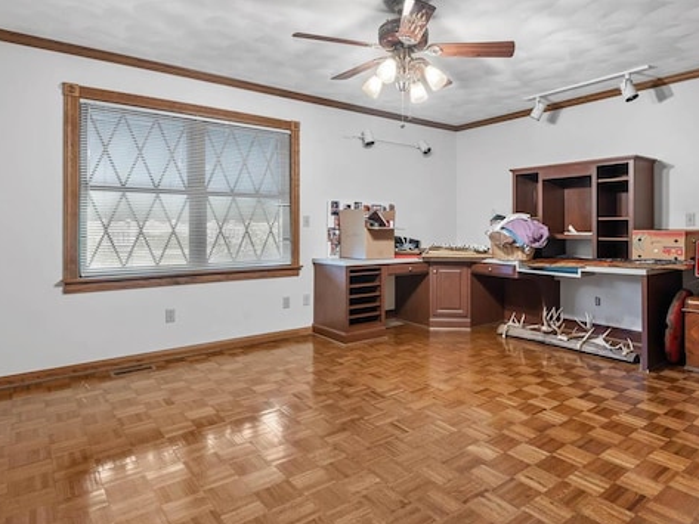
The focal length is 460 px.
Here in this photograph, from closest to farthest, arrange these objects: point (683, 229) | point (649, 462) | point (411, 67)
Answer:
point (649, 462), point (411, 67), point (683, 229)

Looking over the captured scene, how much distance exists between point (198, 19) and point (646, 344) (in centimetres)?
413

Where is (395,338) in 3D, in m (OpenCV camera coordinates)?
(0.49, 0.79, 4.79)

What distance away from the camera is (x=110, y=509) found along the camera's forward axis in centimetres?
203

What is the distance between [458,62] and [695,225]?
2.63 metres

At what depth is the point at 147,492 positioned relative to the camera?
2143 mm

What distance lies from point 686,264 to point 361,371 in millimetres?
2848

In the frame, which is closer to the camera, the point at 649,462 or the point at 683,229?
the point at 649,462

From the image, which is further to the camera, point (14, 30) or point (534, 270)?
point (534, 270)

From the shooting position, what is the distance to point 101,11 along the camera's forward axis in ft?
10.3

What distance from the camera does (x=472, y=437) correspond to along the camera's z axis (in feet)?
8.24

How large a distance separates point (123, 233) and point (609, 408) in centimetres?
392

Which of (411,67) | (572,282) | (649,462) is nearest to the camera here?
(649,462)

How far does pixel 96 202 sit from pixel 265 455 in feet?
8.65

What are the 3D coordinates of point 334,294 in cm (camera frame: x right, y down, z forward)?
(-13, 32, 474)

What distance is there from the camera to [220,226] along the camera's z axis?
179 inches

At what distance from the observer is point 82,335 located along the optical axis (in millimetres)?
3886

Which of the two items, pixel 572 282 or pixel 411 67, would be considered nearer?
pixel 411 67

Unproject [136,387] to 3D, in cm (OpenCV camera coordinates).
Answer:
(-152, 90, 352)

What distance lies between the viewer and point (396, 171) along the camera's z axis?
18.9ft

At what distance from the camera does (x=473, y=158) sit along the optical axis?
6.11 metres

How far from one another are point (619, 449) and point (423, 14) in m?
2.68

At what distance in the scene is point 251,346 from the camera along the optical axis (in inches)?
182
